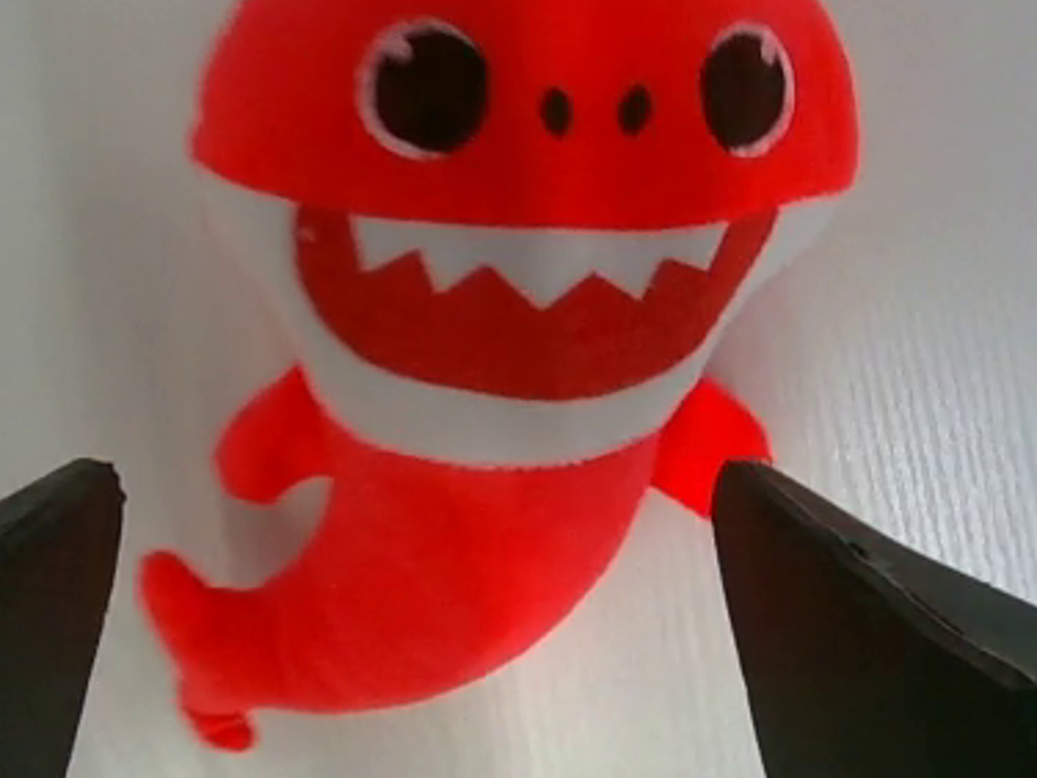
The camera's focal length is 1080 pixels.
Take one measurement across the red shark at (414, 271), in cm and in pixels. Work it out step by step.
Actual size ≈ 12.4 cm
Endpoints: (207, 75), (645, 491)
Size in the image = √((645 − 207)² + (491 − 75)²) = 604 px
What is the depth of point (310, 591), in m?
0.252
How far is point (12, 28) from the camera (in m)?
0.299
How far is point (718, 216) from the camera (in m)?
0.190
